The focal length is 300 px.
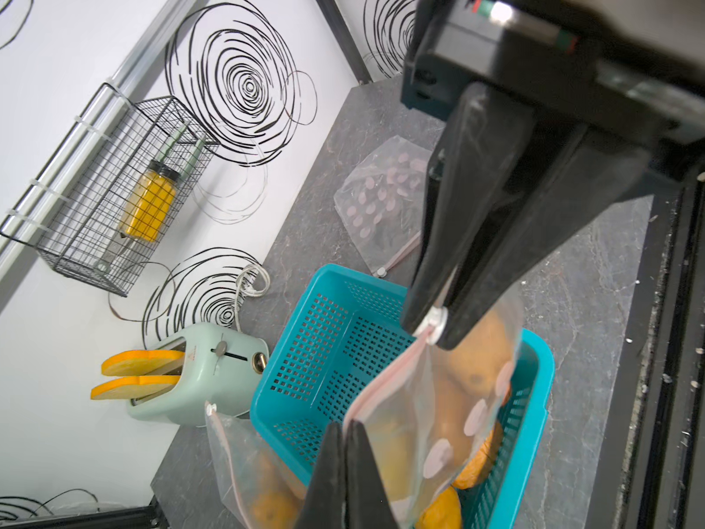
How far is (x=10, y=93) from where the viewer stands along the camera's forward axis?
1.344 ft

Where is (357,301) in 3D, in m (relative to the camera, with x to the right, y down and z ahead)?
(0.008, 0.063, 0.536)

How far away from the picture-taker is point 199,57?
60.0 cm

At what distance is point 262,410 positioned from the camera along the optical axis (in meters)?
0.45

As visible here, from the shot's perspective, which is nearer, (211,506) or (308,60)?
(211,506)

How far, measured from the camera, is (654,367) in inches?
13.07

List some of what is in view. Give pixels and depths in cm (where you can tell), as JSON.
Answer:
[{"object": "zipper bag", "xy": [410, 412]}, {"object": "teal basket", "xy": [327, 339], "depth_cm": 52.5}]

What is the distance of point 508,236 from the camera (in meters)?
0.10

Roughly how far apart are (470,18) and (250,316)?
71.3 cm

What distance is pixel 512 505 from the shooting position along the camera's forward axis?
0.856ft

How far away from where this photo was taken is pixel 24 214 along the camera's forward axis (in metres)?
0.42

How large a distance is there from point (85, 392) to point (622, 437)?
83.2 cm

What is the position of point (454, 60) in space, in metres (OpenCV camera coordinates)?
(0.030, -0.055, 0.087)

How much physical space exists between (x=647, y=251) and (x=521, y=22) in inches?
17.03

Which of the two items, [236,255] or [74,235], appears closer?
[74,235]

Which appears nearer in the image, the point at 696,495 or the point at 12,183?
the point at 696,495

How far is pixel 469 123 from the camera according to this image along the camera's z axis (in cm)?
8.9

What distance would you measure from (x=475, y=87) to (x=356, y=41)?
3.090 ft
